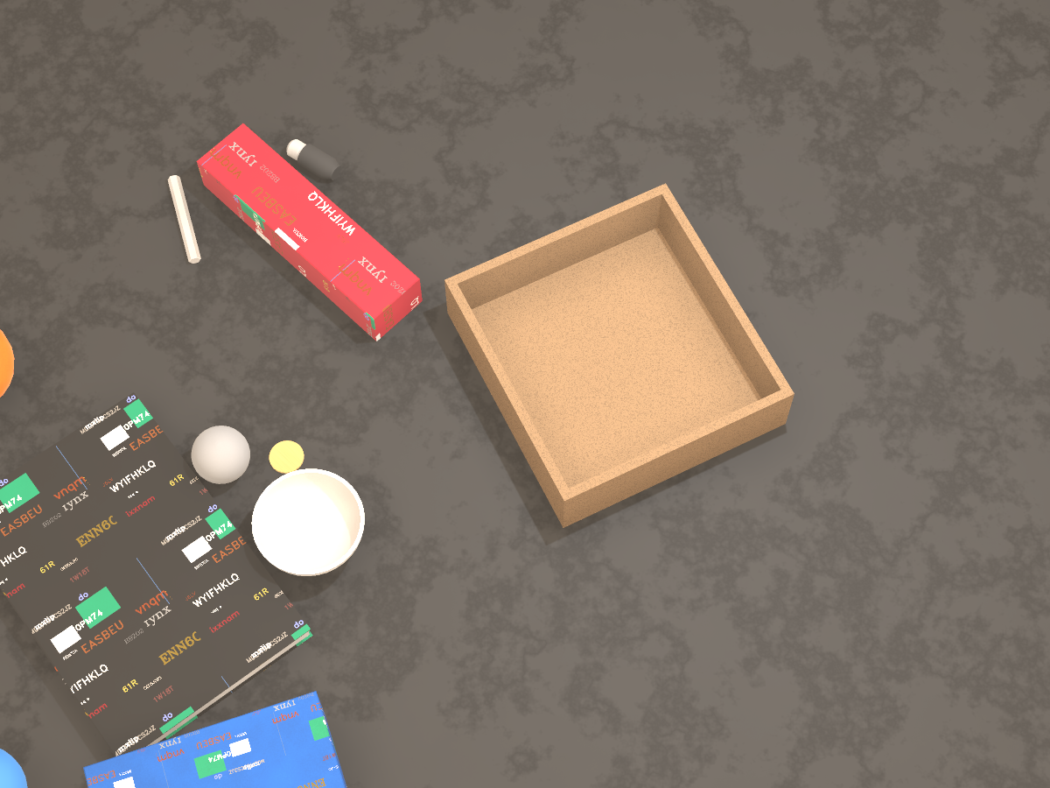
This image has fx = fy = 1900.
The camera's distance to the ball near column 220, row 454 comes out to 1.37m.
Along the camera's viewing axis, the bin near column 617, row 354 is 1.45m out.
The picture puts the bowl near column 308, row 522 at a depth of 1.39m.
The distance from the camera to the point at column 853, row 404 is 1.43m.
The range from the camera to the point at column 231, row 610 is 1.35m.
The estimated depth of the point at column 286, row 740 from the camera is 1.27m.
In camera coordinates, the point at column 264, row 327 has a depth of 1.46m.
